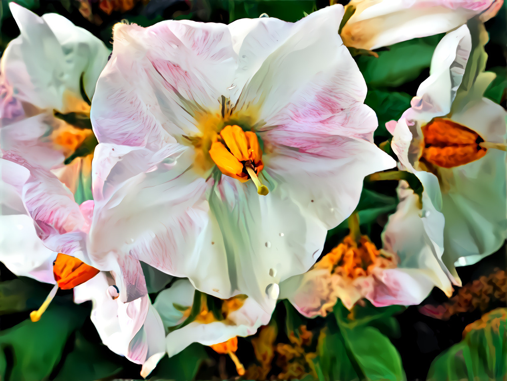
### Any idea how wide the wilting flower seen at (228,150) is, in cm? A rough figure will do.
Roughly 4 centimeters

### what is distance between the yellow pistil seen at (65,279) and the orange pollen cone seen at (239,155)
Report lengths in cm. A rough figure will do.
Roughly 3 centimeters

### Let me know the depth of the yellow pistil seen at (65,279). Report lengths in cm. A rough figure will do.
Roughly 6 centimeters

